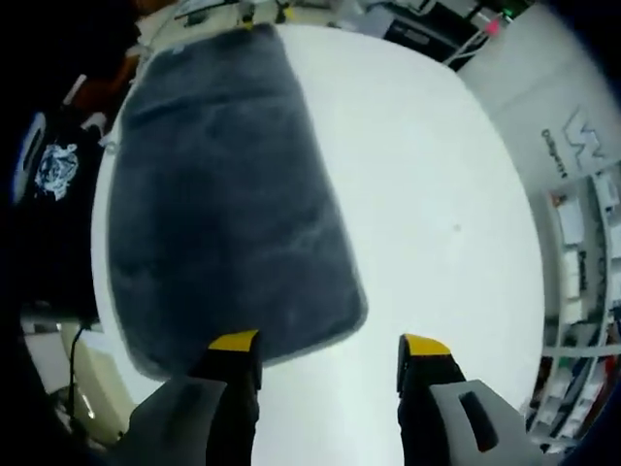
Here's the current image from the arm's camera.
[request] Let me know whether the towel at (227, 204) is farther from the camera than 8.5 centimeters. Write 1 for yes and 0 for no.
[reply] 1
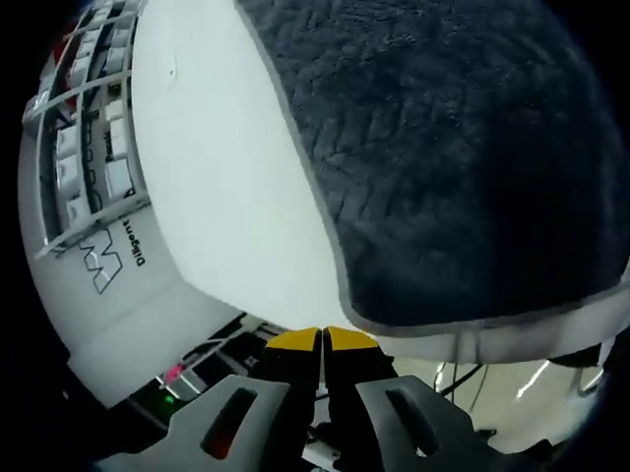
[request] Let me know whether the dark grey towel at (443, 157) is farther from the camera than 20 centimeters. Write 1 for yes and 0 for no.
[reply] 0
